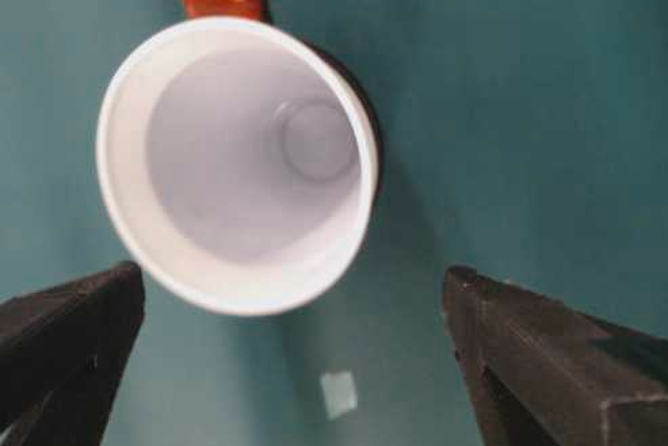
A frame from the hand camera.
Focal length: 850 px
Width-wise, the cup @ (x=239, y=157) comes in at 7.4 centimeters.
